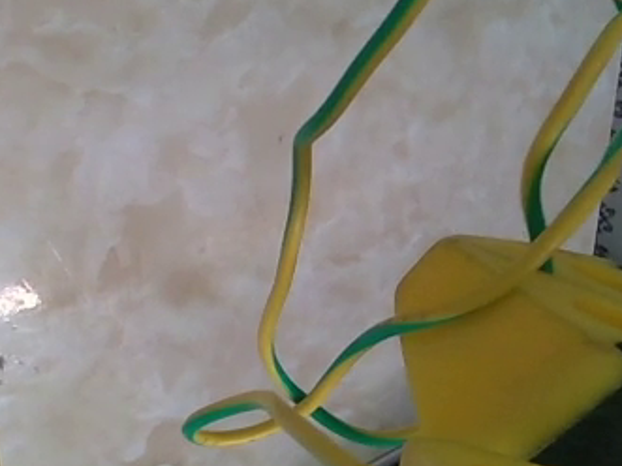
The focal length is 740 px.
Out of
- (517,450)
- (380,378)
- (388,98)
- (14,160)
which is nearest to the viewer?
(517,450)

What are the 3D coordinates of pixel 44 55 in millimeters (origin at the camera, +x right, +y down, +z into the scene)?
(-94, -63, 250)

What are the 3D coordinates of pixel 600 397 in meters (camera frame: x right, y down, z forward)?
(0.036, 0.021, 0.101)

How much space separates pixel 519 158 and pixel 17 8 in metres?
0.32

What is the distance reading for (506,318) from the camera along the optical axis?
11.4cm

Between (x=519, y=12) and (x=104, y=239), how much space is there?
0.882 feet

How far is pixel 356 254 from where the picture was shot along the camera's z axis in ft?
1.28

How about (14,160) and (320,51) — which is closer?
(14,160)

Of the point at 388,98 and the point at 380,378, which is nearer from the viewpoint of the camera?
the point at 388,98

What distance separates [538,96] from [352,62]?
16.6cm

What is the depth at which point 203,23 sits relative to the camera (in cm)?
29.0

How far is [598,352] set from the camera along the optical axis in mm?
102

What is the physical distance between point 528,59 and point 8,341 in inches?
12.82

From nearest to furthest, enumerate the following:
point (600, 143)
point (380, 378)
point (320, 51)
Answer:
point (320, 51), point (380, 378), point (600, 143)

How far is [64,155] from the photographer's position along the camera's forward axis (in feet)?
0.87

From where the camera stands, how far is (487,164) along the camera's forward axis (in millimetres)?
445

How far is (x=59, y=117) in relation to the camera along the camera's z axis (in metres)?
0.26

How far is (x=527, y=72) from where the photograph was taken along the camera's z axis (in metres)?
0.45

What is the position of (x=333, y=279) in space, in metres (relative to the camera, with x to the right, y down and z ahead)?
(0.010, 0.023, 0.386)

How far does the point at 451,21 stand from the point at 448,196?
3.80 inches

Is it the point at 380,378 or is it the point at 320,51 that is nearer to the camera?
the point at 320,51

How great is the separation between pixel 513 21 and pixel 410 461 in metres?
0.37

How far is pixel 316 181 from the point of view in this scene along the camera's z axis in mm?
358
